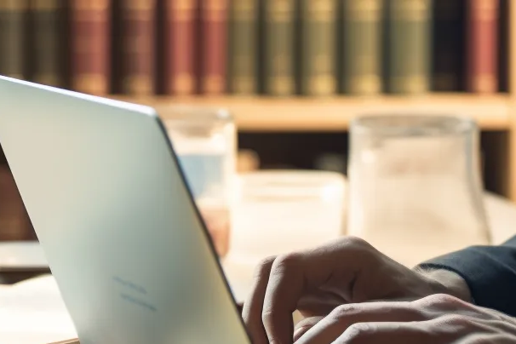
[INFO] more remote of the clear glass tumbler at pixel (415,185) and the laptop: The clear glass tumbler
